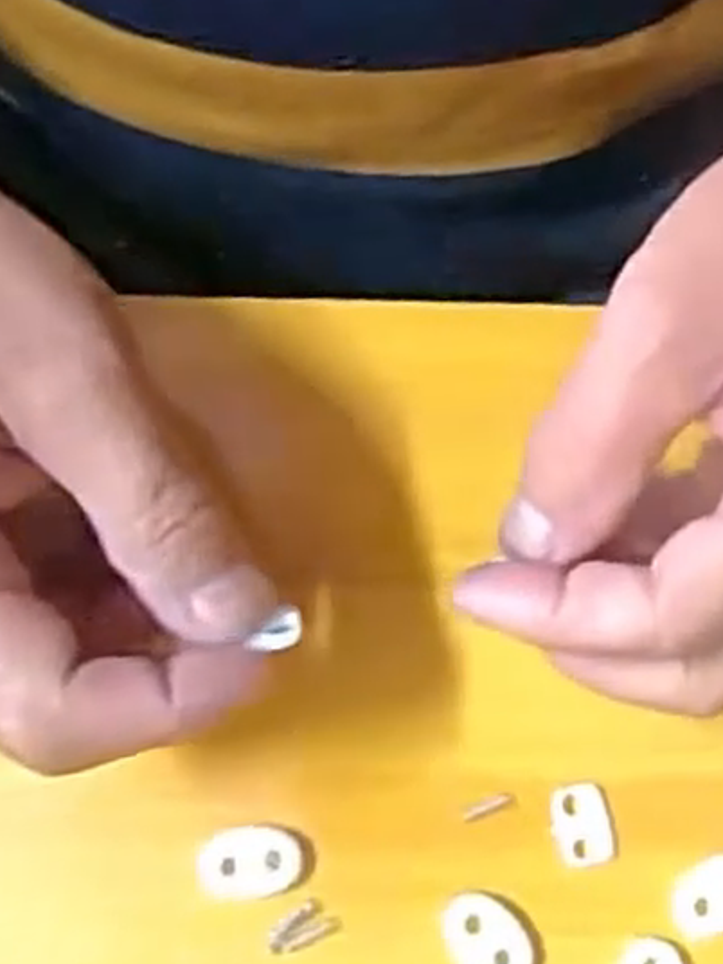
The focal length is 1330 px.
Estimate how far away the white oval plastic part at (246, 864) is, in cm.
30.8
